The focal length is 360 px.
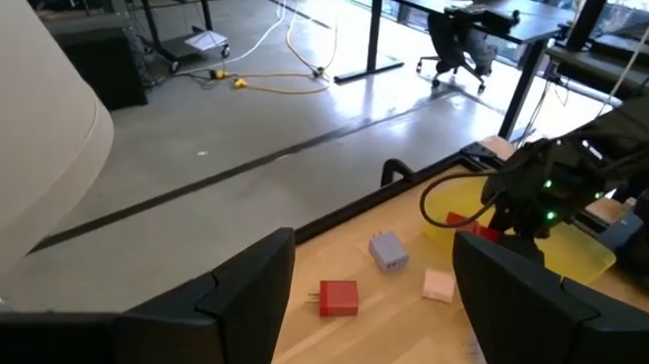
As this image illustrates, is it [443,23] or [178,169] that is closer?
[178,169]

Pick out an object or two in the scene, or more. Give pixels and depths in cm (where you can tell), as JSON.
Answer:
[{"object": "loose yellow cable", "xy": [291, 77]}, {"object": "rolling office chair", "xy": [459, 39], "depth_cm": 261.4}, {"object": "bare polished grey concrete floor", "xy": [202, 123], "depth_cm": 249.6}]

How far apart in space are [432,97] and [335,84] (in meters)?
0.801

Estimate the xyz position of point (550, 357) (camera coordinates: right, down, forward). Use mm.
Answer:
(40, 31, 62)

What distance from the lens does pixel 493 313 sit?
8.1 centimetres

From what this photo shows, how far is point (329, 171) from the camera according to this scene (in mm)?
2119

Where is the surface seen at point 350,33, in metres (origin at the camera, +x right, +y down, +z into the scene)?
(0.286, -1.603, 3.878)

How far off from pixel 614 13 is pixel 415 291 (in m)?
1.085

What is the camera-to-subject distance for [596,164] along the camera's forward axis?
401 millimetres

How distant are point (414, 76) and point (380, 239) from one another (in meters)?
2.855

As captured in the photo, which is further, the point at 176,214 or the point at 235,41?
the point at 235,41

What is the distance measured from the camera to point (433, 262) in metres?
0.601

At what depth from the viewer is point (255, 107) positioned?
8.770ft

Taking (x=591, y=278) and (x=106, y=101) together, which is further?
(x=106, y=101)

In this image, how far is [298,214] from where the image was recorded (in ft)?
6.042

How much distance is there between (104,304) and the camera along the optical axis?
144.4 cm

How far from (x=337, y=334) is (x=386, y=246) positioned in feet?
0.531

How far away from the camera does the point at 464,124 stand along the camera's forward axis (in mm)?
2577
